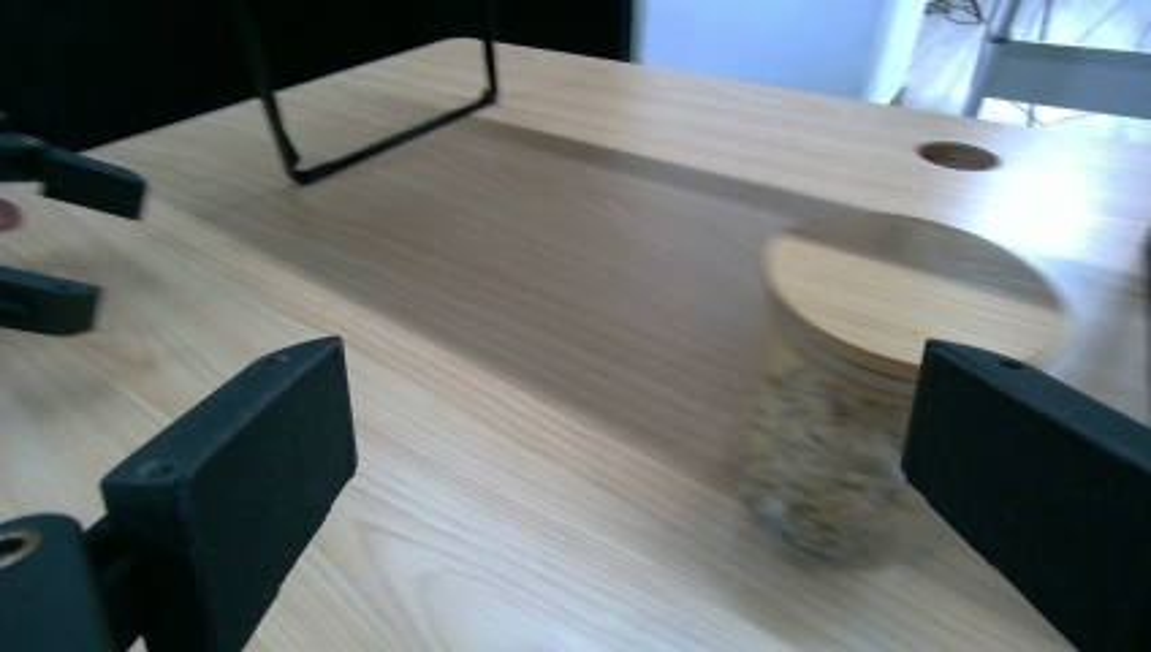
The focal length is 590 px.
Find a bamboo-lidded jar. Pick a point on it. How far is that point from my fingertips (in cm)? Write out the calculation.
Where the fingertips would meet: pixel (620, 370), depth ≈ 11.2 cm
Bamboo-lidded jar: pixel (886, 281), depth ≈ 14.6 cm
Ahead = object depth - fingertip depth = 14.6 - 11.2 = 3.4 cm
Right of the fingertips ≈ 6.9 cm
Down from the fingertips ≈ -2.0 cm
Straight-line distance = √(ahead² + right² + down²) = √(3.4² + 6.9² + (-2.0)²) = 7.9 cm
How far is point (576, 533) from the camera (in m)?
0.186
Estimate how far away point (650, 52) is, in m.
1.851
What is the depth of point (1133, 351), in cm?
24.3
